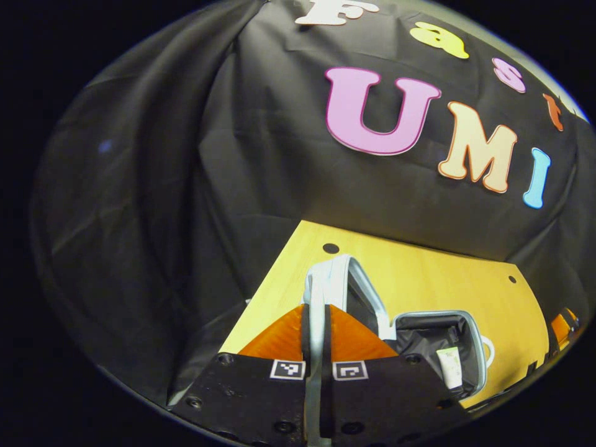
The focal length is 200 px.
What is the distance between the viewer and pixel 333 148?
0.558 meters

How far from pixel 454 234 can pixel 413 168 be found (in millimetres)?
340

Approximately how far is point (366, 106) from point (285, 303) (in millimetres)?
627

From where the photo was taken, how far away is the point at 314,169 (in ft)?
2.034

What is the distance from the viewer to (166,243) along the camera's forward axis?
562 millimetres

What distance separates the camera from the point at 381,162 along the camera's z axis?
0.531 meters

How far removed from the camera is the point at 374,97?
0.420m

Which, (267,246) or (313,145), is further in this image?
(267,246)

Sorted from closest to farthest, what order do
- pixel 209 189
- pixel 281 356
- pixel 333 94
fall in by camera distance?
pixel 281 356 → pixel 333 94 → pixel 209 189

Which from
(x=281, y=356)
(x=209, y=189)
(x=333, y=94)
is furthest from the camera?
(x=209, y=189)

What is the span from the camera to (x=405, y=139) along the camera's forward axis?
1.520 ft

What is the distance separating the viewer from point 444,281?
1.588 feet

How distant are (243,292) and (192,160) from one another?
2.592 ft

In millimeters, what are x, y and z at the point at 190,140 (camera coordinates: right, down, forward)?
(-376, -318, 553)

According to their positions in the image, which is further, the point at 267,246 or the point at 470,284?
the point at 267,246

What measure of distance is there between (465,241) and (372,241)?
39.2 cm

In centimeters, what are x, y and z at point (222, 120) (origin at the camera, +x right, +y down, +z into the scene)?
(-28.0, -41.5, 58.4)

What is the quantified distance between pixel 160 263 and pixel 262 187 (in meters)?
0.483

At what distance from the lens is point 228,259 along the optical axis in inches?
33.87

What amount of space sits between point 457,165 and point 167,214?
933mm

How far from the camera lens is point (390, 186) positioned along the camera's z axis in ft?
1.853

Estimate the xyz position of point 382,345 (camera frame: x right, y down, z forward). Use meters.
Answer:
(0.041, 0.071, 0.077)

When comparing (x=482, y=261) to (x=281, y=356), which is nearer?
(x=281, y=356)
